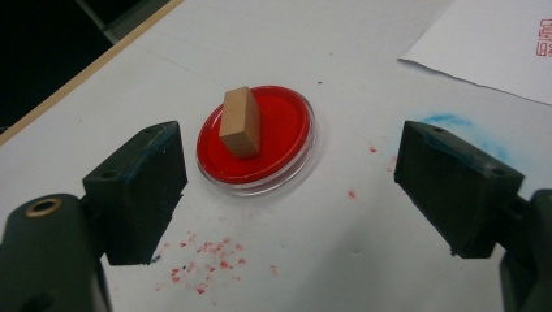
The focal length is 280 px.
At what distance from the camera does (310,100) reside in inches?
7.73

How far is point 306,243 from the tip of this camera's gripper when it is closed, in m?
0.06

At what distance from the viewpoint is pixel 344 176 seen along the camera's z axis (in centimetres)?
15.5

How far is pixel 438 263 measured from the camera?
0.12 m

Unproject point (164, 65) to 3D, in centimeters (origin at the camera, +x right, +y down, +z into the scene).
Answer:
(-12.0, -9.8, 30.3)

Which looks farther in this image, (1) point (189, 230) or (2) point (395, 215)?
(1) point (189, 230)

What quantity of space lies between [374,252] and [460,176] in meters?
0.07

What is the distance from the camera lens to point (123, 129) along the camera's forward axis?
25.9 cm

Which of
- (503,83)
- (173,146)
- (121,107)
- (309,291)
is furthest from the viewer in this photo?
(121,107)

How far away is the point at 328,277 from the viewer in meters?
0.13

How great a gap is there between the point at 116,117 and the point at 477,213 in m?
0.30

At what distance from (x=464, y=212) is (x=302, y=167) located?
9.7cm

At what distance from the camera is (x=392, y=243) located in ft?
0.42

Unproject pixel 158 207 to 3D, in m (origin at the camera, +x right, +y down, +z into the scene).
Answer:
(-0.035, 0.015, 0.083)

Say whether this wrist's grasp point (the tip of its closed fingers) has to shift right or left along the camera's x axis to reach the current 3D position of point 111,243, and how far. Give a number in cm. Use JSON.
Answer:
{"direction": "left", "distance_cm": 4.7}

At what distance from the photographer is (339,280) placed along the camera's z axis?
0.414 ft

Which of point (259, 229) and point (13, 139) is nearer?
point (259, 229)

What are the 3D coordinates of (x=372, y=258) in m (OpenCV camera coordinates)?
(0.043, 0.046, 0.126)

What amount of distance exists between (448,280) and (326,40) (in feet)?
0.61

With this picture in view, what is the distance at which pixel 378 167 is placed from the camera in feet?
0.49

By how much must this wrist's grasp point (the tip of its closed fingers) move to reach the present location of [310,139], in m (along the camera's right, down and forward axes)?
(0.015, -0.005, 0.059)

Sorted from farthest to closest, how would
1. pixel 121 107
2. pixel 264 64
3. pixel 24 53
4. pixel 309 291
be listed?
1. pixel 24 53
2. pixel 121 107
3. pixel 264 64
4. pixel 309 291

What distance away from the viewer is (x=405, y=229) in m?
0.13

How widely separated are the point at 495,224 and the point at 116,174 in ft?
0.31

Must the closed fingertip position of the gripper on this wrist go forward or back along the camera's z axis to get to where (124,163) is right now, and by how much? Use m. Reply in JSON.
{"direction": "back", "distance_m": 0.034}

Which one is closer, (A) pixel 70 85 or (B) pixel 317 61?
(B) pixel 317 61

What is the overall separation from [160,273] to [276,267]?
69mm
